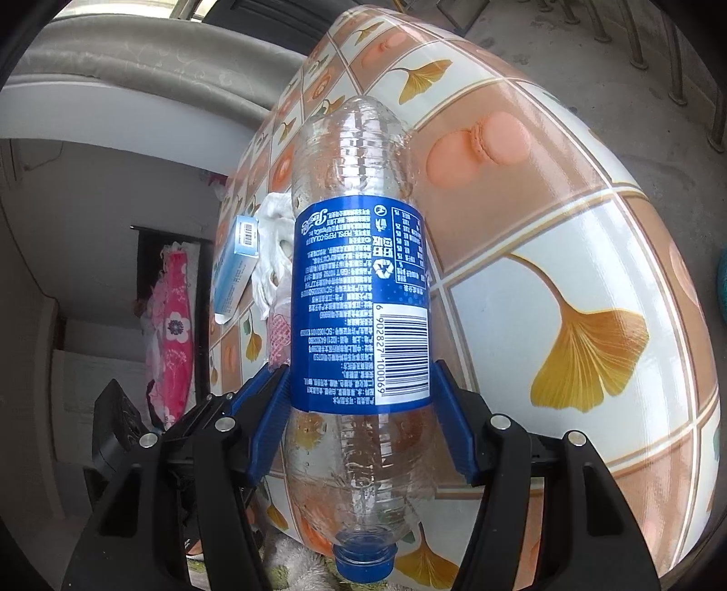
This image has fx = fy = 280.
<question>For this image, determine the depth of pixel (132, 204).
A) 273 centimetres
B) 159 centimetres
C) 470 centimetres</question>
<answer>B</answer>
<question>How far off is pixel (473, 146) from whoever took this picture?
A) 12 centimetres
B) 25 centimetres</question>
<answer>A</answer>
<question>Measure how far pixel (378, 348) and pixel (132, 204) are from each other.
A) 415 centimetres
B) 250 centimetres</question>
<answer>B</answer>
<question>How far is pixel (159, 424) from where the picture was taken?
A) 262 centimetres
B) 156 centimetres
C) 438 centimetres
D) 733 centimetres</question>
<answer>B</answer>
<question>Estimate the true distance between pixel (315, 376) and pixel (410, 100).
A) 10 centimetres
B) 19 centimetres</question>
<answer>B</answer>
